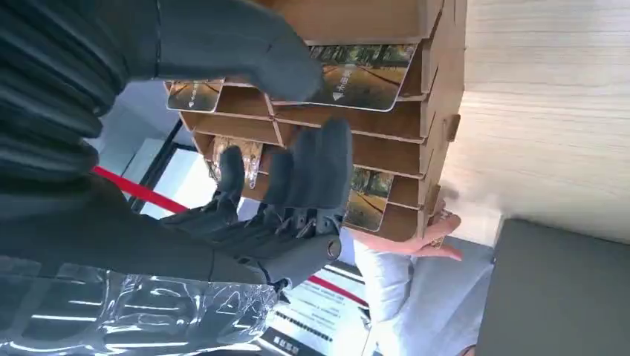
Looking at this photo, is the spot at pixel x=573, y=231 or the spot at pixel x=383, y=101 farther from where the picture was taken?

the spot at pixel x=573, y=231

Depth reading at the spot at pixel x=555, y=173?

323 millimeters

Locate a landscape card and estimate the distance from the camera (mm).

x=363, y=74, 146 millimeters

